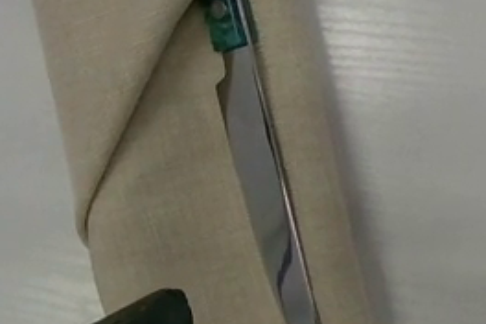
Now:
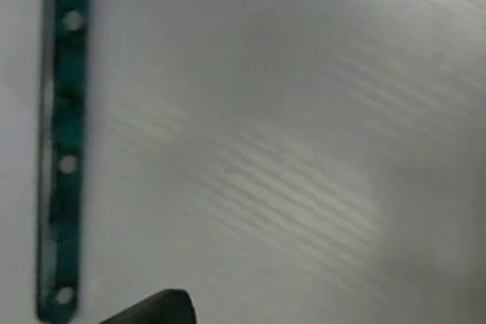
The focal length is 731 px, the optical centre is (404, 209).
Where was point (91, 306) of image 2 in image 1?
out of view
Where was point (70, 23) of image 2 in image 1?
out of view
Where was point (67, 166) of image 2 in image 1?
out of view
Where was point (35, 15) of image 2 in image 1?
out of view
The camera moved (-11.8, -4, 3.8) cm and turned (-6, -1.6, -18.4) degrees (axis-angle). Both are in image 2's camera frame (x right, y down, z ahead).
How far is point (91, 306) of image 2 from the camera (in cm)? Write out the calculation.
In image 1: out of view, so can't triangulate
Depth ≈ 24.9 cm
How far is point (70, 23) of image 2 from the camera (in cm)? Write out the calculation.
In image 1: out of view, so can't triangulate
Depth ≈ 22.8 cm
